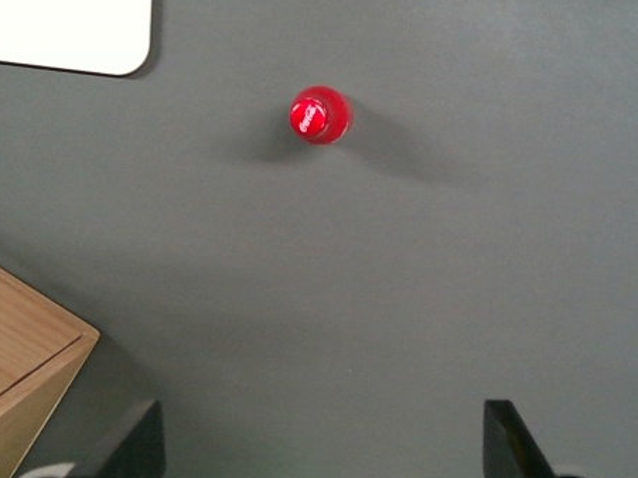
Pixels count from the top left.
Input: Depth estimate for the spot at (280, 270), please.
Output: 24.6 inches
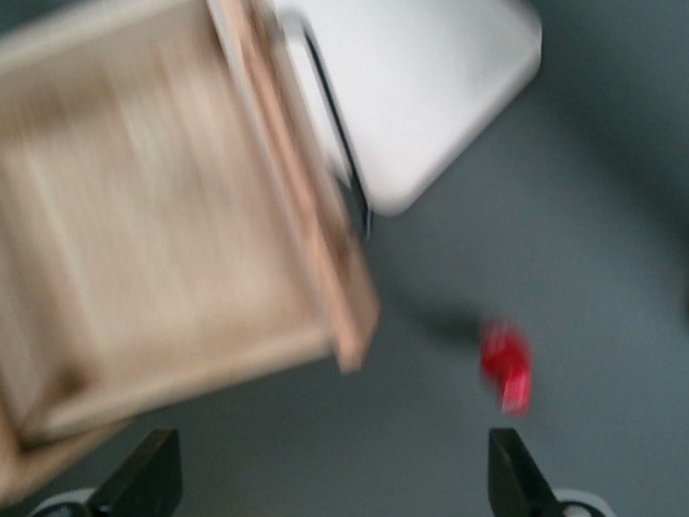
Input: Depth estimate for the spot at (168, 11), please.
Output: 13.7 inches
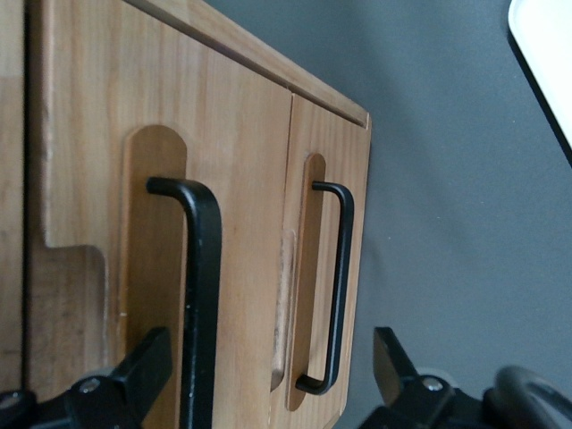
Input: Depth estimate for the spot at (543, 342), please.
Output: 11.8 inches
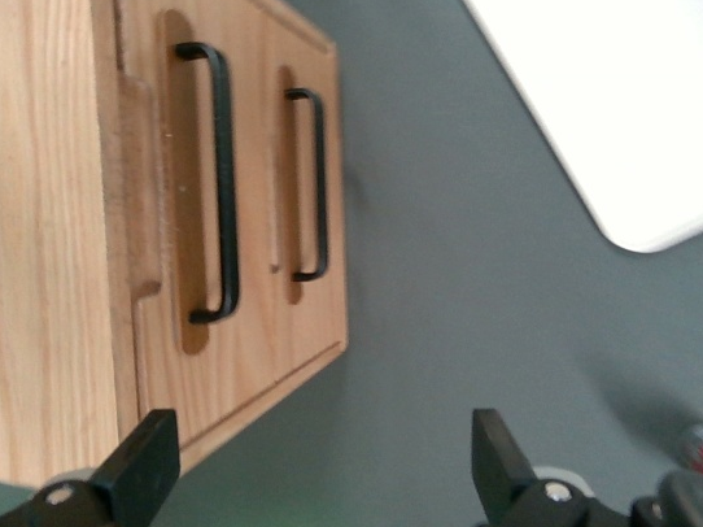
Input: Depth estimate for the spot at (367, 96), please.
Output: 21.0 inches
